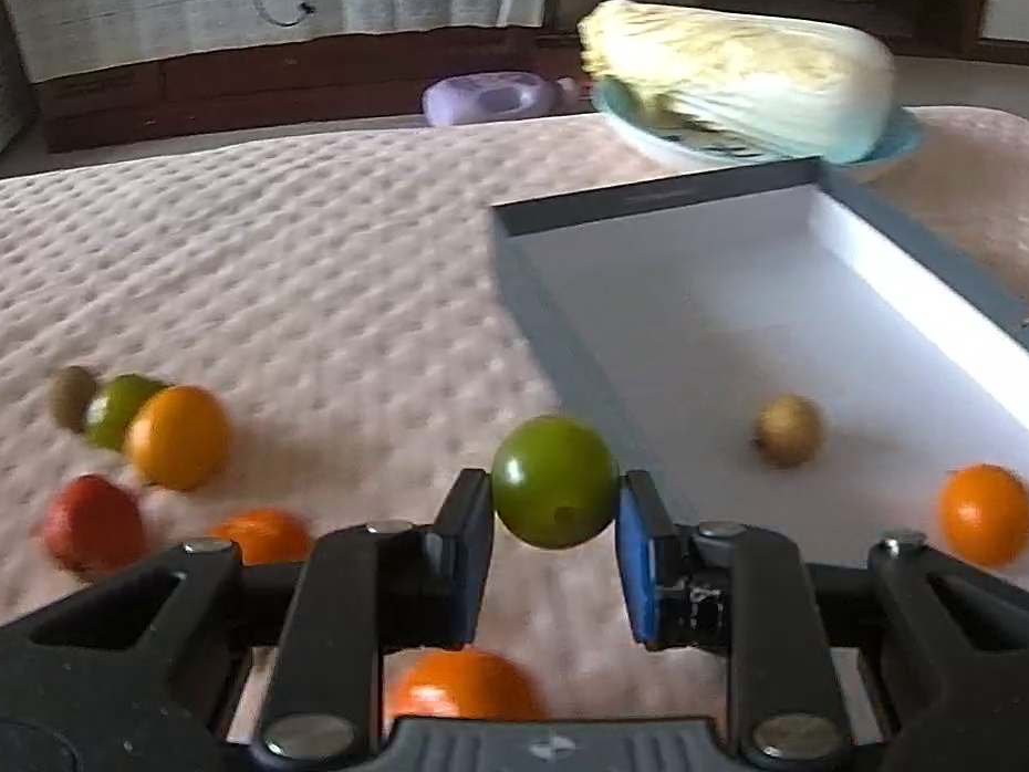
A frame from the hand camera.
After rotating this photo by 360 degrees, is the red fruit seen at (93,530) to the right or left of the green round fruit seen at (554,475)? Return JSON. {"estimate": "left"}
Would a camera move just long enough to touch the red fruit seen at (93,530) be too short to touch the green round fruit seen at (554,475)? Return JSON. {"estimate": "no"}
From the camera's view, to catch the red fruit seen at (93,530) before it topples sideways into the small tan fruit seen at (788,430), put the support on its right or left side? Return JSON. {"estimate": "right"}
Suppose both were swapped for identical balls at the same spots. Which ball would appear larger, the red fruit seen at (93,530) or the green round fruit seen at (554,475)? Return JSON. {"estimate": "the green round fruit"}
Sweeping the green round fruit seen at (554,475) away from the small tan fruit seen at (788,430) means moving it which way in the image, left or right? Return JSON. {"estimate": "left"}
